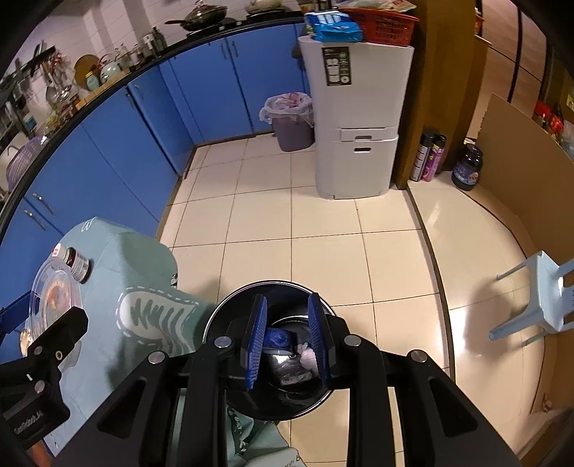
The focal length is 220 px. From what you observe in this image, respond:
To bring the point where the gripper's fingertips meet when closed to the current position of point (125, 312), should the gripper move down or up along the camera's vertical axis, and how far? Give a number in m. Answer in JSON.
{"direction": "down", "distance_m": 0.044}

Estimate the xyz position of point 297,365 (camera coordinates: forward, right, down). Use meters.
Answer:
(0.474, 0.025, 0.291)

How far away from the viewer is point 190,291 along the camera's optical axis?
86.8cm

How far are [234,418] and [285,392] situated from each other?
0.588 feet

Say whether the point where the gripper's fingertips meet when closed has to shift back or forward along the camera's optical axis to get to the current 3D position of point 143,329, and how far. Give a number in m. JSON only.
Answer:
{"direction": "forward", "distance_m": 0.078}

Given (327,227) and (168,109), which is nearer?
(327,227)

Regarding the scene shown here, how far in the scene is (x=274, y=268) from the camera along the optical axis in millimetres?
870

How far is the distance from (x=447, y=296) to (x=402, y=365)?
0.828 metres

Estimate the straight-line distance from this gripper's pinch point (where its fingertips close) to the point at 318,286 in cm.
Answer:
69.7

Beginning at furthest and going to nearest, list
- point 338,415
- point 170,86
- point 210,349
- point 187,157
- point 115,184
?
1. point 187,157
2. point 170,86
3. point 115,184
4. point 338,415
5. point 210,349

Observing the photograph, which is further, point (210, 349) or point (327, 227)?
point (327, 227)

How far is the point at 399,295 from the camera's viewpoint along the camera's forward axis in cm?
73.1

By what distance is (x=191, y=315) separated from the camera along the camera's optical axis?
342 millimetres

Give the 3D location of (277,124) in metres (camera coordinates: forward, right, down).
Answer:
(1.102, -0.053, -0.663)

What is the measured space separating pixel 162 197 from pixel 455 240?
4.880 ft

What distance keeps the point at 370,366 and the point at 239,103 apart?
1460 mm

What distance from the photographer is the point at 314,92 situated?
1.979 feet

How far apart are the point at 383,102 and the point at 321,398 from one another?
81.1 cm

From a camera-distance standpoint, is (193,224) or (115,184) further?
(193,224)

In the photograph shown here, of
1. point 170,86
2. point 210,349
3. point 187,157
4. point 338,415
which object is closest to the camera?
point 210,349

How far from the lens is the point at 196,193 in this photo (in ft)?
3.883

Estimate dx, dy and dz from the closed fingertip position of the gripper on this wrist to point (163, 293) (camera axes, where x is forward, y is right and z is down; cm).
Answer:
(15.3, -18.3, 3.6)

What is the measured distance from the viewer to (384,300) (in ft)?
2.404

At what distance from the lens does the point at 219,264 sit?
91.5cm

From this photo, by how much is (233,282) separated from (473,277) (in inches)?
39.75

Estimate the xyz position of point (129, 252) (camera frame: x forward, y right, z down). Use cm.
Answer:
(26.7, -23.3, 1.2)

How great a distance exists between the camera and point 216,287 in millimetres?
863
